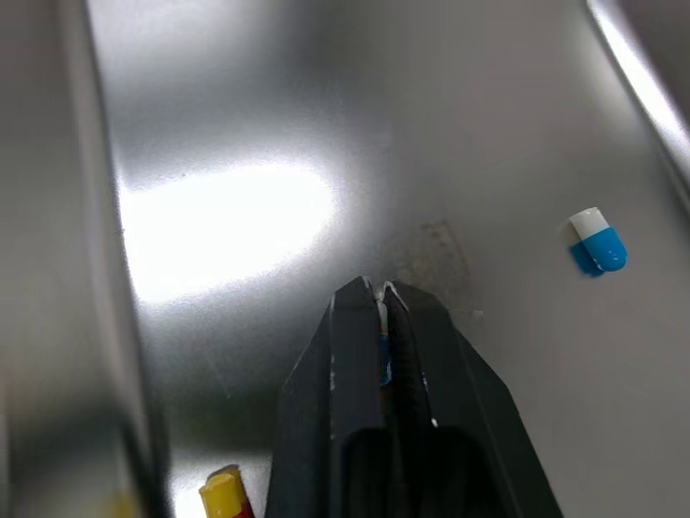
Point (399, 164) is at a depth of 11.4 cm.
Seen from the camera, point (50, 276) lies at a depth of 9.4 cm.
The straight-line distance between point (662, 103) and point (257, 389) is 14.2 cm.
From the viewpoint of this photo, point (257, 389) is 9.5 cm away.
